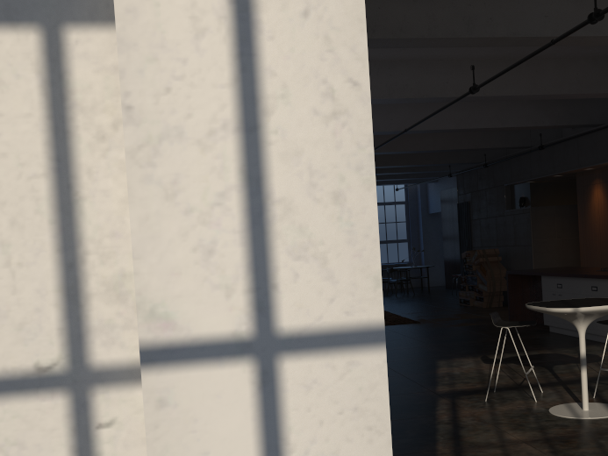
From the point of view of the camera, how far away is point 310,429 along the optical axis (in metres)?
1.27

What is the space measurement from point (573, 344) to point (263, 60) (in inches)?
402

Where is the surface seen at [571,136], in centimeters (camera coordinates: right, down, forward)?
(497, -170, 1433)

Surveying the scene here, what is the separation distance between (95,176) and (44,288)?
0.69 feet

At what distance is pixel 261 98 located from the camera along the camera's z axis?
128 centimetres

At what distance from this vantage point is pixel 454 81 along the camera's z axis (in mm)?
10451

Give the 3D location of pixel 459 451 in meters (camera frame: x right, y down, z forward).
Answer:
(1.14, 1.64, 5.59)

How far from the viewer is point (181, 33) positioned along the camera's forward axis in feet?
4.16

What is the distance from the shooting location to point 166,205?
1254 millimetres

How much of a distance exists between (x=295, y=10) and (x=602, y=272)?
10.5 m

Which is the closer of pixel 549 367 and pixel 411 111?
pixel 549 367

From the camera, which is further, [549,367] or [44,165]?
[549,367]

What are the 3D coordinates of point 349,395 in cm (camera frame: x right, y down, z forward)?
(8, 28, 129)

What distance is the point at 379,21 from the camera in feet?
24.0

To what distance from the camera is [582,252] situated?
15023mm

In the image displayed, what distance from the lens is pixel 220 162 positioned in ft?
4.16

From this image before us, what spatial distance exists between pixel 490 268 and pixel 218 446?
16292 mm

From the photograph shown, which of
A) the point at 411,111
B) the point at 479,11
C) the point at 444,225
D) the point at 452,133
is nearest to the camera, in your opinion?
the point at 479,11

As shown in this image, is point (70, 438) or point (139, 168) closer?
point (139, 168)

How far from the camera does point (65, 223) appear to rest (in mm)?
1361

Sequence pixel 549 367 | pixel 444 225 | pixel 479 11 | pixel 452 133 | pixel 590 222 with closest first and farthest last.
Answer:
pixel 479 11, pixel 549 367, pixel 590 222, pixel 452 133, pixel 444 225

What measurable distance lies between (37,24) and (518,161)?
16.2m

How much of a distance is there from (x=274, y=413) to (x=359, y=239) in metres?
0.32
